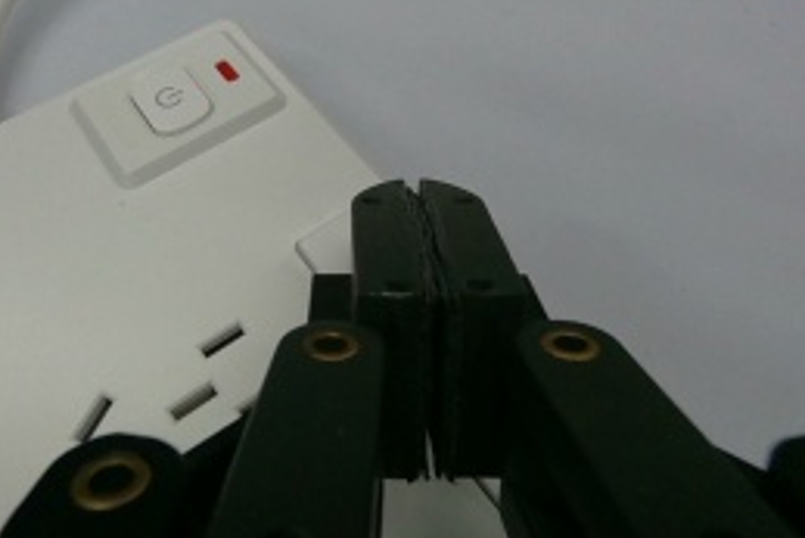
[request] How far does the power button lie from the point of view of this shot?
A) 7 centimeters B) 14 centimeters
[reply] B)
